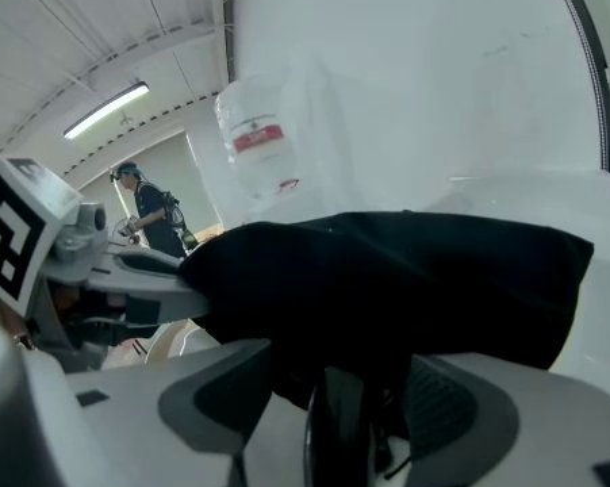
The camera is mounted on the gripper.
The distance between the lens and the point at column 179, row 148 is 3361 millimetres.
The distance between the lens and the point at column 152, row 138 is 3150 millimetres.
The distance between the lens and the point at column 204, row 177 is 3557 millimetres.
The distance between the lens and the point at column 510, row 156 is 212 millimetres.
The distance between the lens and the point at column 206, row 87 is 2857 millimetres.
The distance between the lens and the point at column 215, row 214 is 3822 millimetres.
